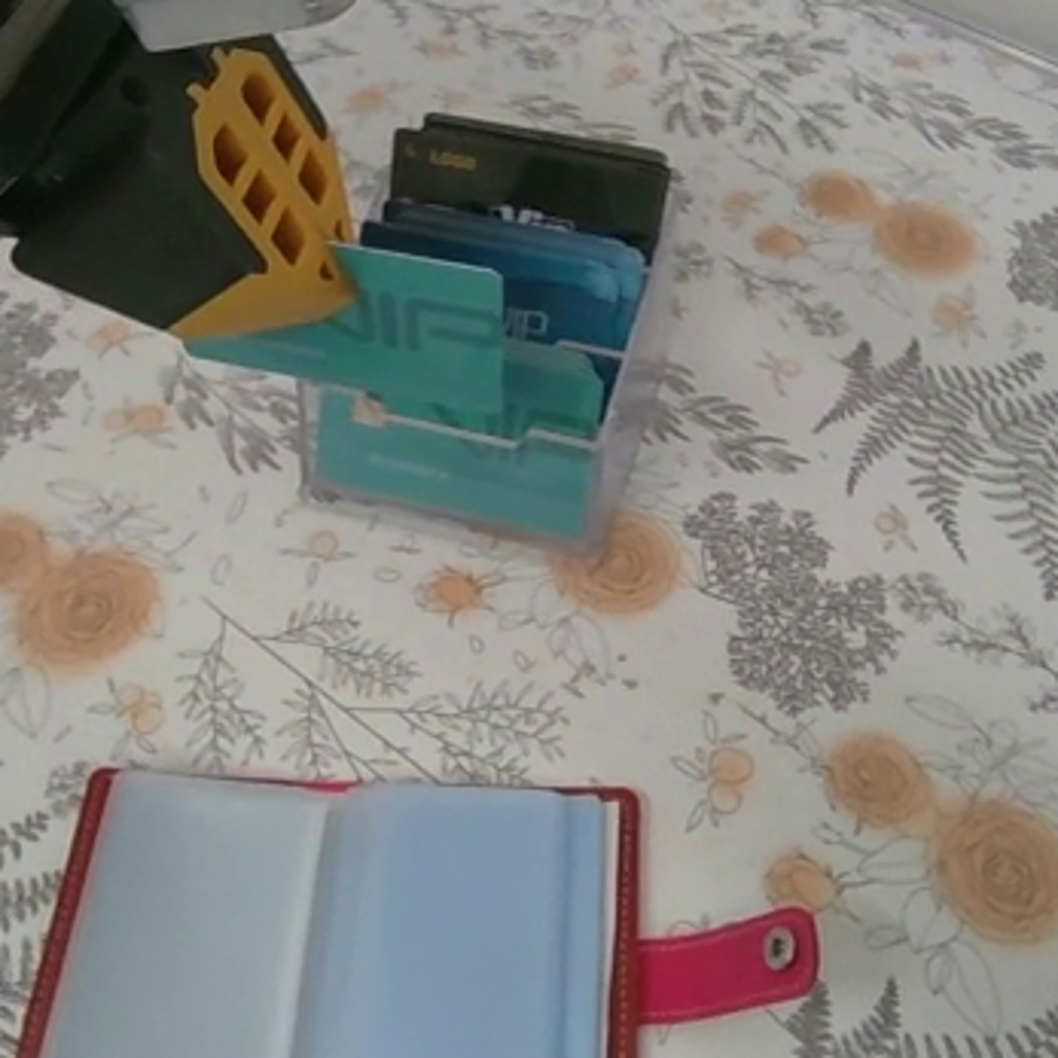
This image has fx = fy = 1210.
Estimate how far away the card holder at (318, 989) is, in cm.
31.2
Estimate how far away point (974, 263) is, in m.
0.472
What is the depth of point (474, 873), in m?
0.328
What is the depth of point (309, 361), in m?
0.316
